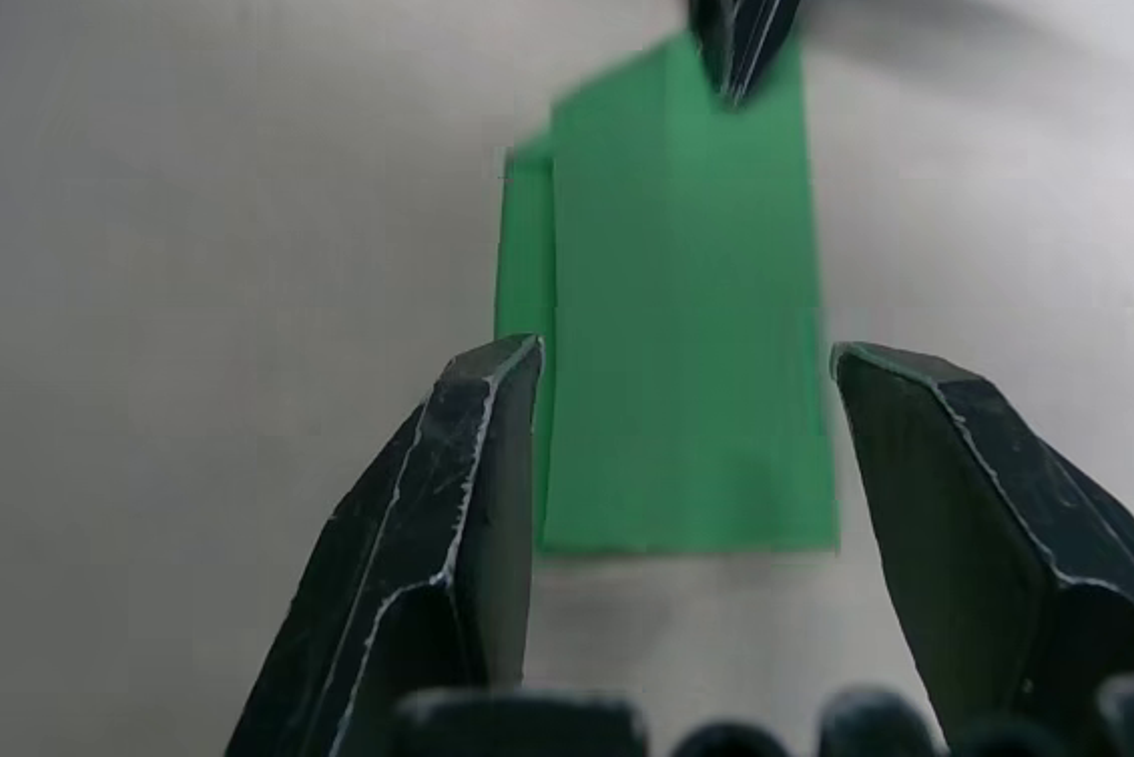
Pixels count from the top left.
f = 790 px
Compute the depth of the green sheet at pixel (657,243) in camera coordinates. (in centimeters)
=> 15.8 centimetres.
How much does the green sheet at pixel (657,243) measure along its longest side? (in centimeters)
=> 10.1 centimetres.
